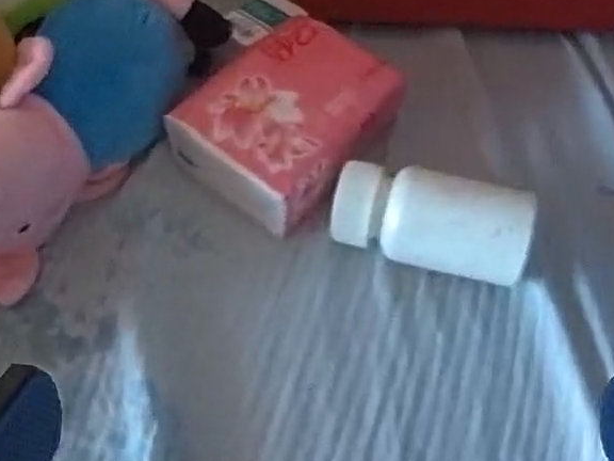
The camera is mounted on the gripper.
Based on the image, is the white bottle less than 0.89 inches across? Yes or no? No.
For the white bottle to end up horizontally centred in the image, which way sideways does it need to move? Left.
